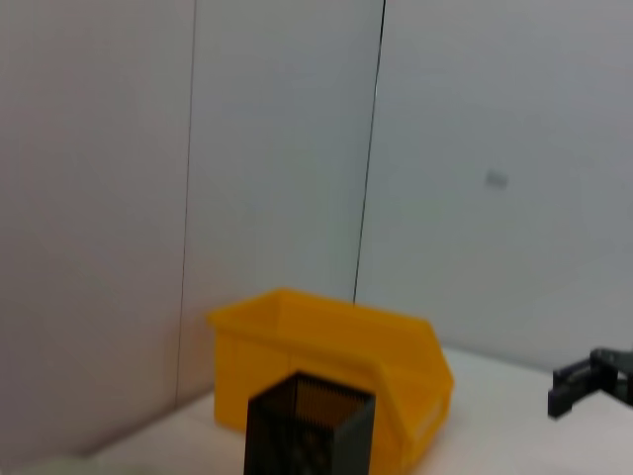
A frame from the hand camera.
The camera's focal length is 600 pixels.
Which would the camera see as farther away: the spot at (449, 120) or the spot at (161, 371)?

The spot at (449, 120), by depth.

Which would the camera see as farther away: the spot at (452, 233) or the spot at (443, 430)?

The spot at (452, 233), by depth.

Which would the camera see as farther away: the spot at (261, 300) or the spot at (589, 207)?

The spot at (589, 207), by depth.

